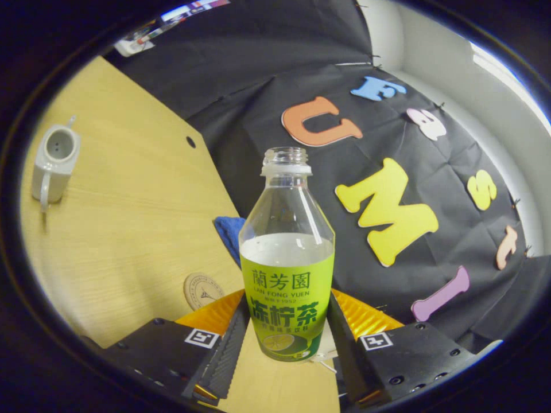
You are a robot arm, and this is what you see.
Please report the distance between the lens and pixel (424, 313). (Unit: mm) About 361 mm.
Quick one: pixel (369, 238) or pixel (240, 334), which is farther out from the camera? Pixel (369, 238).
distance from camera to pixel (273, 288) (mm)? About 90 mm.
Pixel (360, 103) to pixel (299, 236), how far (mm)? About 988 mm.
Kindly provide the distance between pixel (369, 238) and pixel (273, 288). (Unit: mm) About 530 mm.
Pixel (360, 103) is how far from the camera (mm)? About 736 mm.
